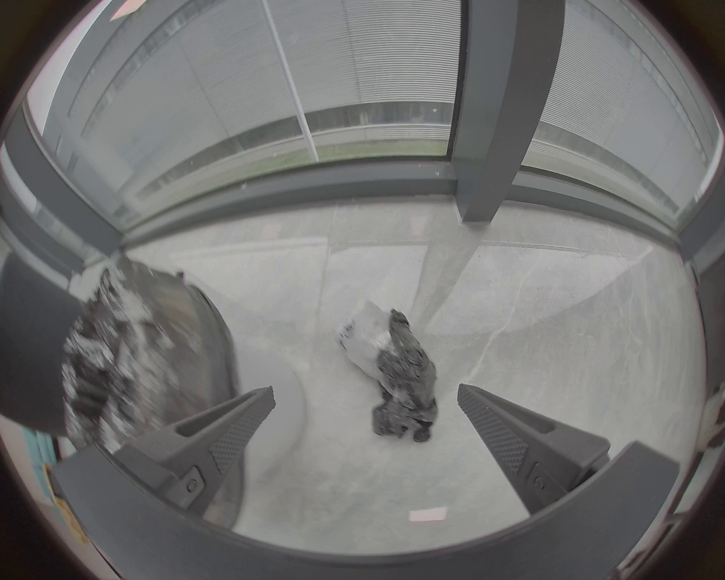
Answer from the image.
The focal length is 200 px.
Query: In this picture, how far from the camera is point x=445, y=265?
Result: 0.315 m.
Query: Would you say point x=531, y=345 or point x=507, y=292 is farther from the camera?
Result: Point x=507, y=292.
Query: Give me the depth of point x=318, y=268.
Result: 0.346 m.
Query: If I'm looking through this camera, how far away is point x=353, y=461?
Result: 0.218 m.
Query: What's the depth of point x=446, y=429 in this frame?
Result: 0.220 m.
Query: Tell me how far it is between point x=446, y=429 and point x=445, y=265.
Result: 0.251 m.
